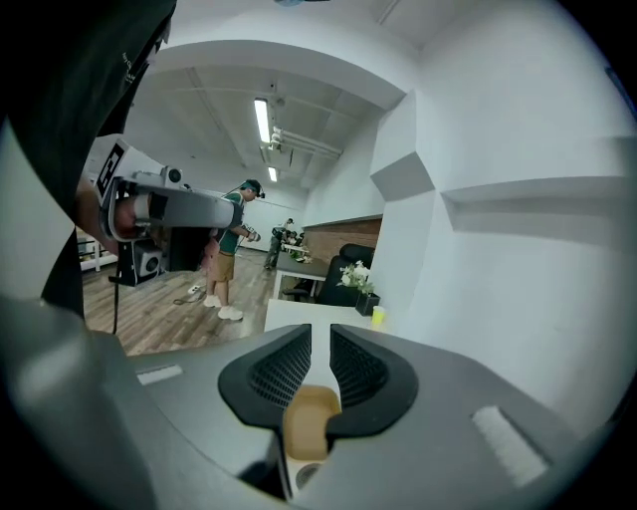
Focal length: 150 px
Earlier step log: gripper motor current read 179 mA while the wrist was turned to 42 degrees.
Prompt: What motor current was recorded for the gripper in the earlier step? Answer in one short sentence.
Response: The gripper motor current was 179 mA.

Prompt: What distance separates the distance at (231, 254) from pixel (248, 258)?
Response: Around 3.21 metres.

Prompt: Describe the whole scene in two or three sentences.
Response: A wide-angle view looks past a gripper with two black fingers into a white-walled room with strip lights on the ceiling. A person in a cap, a dark top and tan shorts stands on the left side of the room, with another person further back near some tables. White flowers in a dark pot and a small yellow cup sit on a white table, with a black office chair behind them.

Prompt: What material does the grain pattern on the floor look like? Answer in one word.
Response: Wood

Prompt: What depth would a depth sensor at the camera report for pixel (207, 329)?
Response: Close to 1.22 metres.

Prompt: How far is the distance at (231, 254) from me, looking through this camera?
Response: I'd estimate 1.47 metres.

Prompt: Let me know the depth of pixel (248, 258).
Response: Roughly 4.41 metres.

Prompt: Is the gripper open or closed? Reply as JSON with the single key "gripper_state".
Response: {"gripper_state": "open"}

